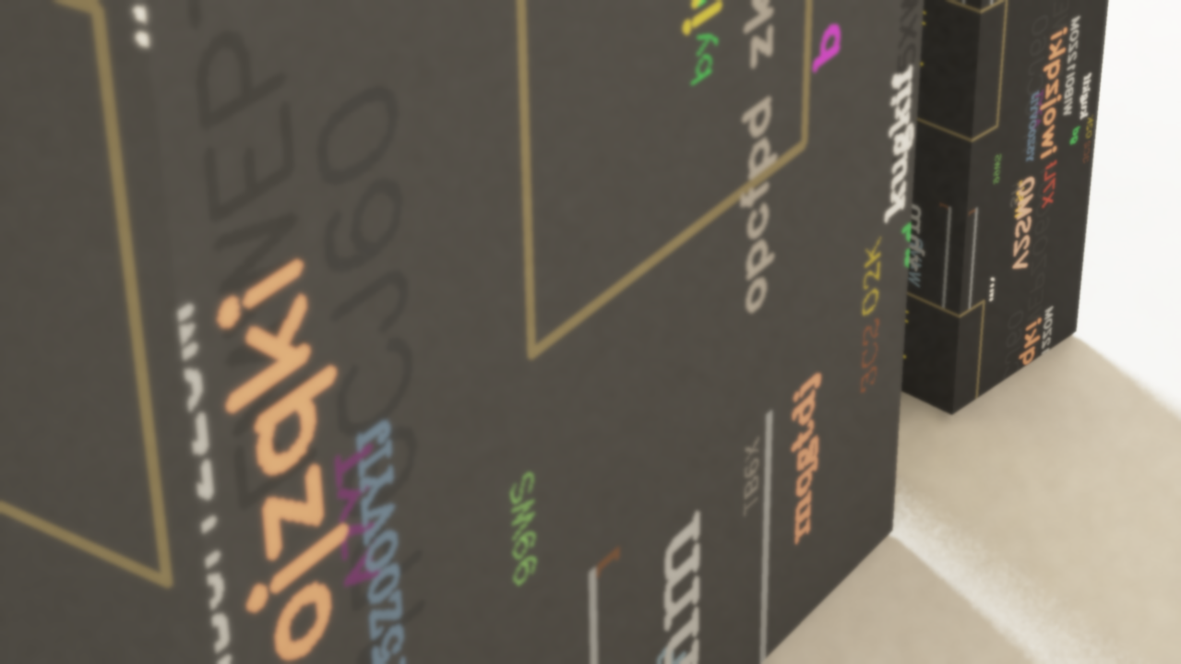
Camera distance of pixel <502, 529>?
Answer:
About 34.5 cm
Depth estimate for pixel <66, 283>, please.
Answer:
About 28.5 cm
Work out how far pixel <224, 85> is from pixel <66, 283>.
Answer:
About 3.0 cm
how far away is pixel <224, 85> from the camera in this shot
Answer:
About 27.1 cm
How far is pixel <725, 74> from me, looking through this camera?
Answer:
About 35.8 cm
At what distance from the camera does pixel <484, 439> appear?
Answer:
About 33.4 cm
distance from camera to pixel <44, 409>?
Answer:
About 29.8 cm
